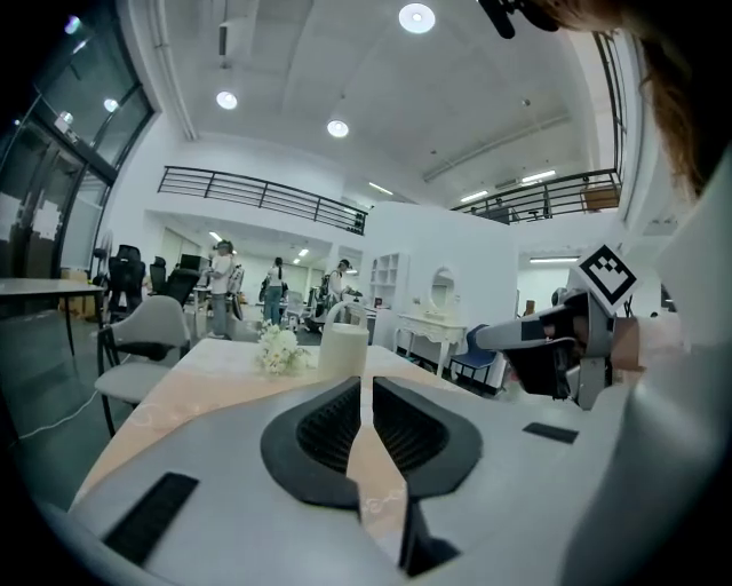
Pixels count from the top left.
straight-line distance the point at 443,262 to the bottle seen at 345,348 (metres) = 2.8
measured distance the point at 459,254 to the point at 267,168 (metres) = 5.3
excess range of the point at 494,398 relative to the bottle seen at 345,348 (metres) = 1.4
